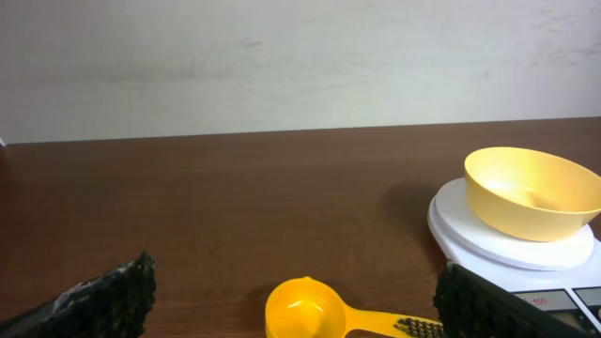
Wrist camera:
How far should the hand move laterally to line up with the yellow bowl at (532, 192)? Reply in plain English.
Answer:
The lateral move that lines the hand up with the yellow bowl at (532, 192) is 0.262 m right.
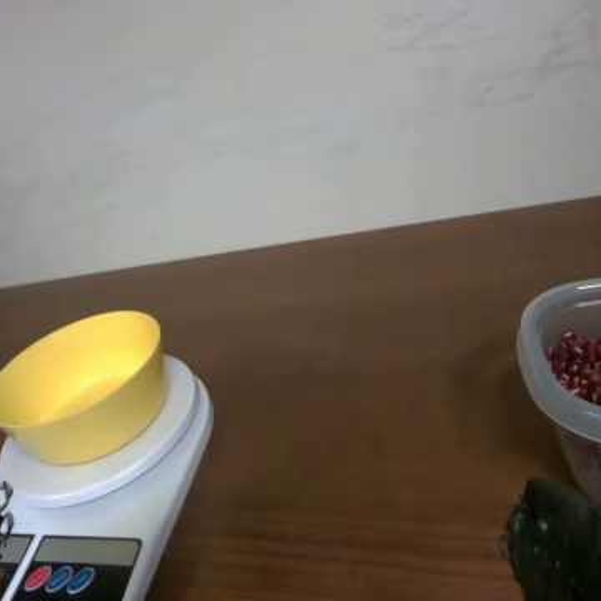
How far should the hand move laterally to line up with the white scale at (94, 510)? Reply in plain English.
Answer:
The lateral move that lines the hand up with the white scale is 0.101 m left.
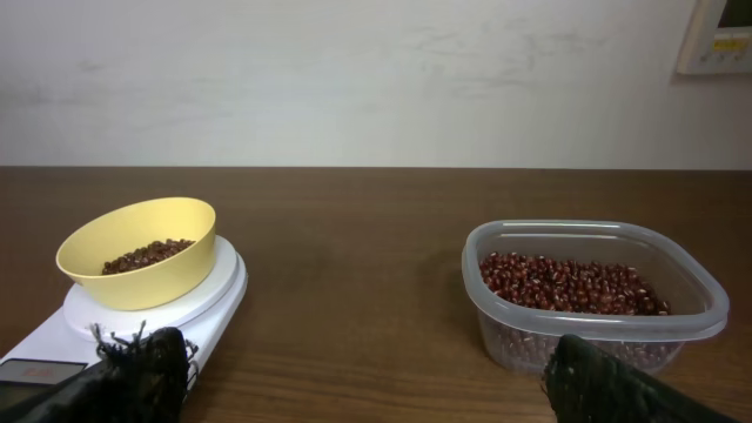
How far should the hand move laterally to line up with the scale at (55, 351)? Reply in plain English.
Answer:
The lateral move that lines the hand up with the scale at (55, 351) is 0.245 m left.
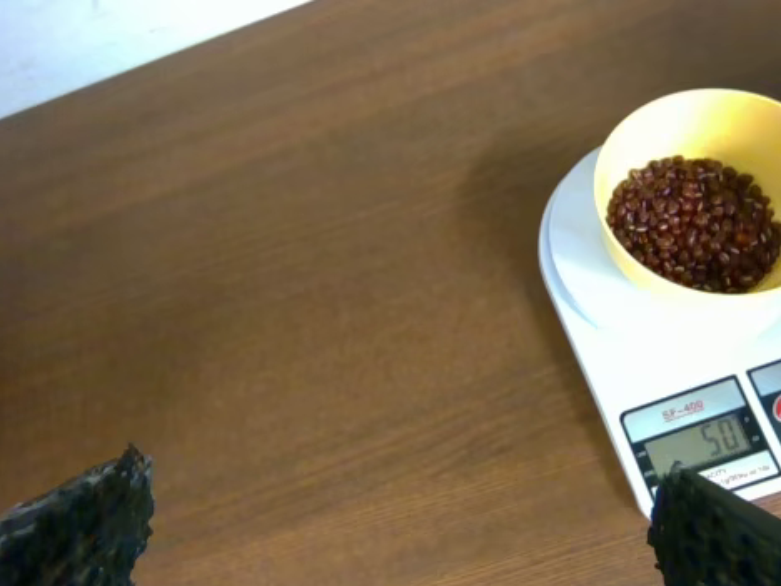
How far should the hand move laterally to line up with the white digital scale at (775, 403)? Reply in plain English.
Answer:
The lateral move that lines the hand up with the white digital scale is 0.197 m right.
